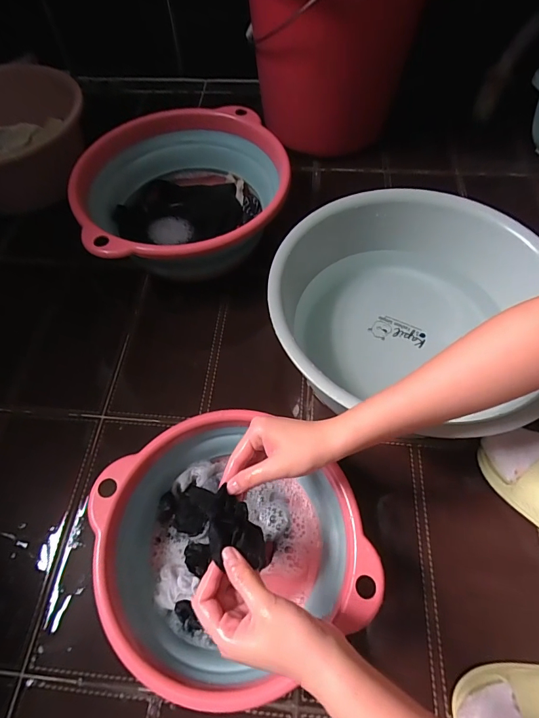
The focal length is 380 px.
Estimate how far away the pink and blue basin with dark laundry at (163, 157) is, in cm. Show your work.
Opposite edges: (67, 187), (289, 187)
True size ≈ 39.6 cm
Size in pixels = 289 − 67 = 222 px
Depth = focal length × true size ÷ size in pixels = 380 × 39.6 ÷ 222 = 67.8 cm
